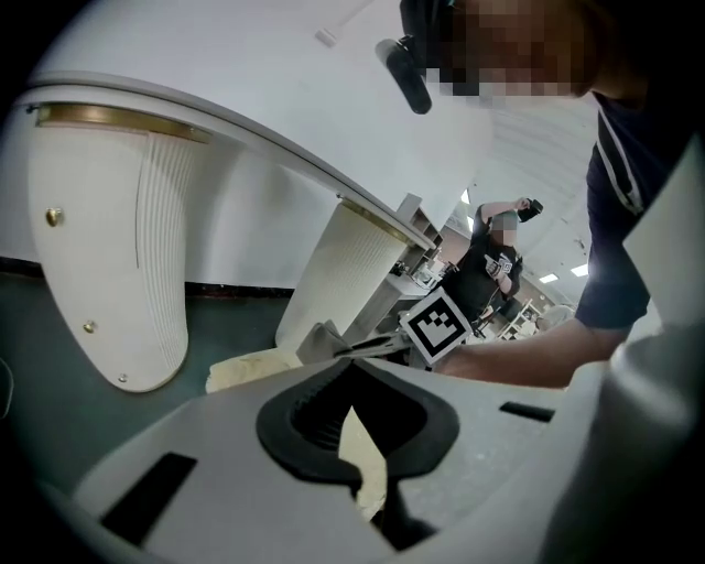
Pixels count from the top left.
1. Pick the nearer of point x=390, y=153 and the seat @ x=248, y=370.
The seat @ x=248, y=370
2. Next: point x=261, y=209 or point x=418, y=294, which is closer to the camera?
Point x=261, y=209
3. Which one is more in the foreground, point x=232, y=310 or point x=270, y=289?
Point x=232, y=310
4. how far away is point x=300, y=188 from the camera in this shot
Roughly 704 mm
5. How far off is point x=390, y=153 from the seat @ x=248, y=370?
Roughly 1144 mm
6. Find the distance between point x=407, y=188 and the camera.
Roughly 1092 mm
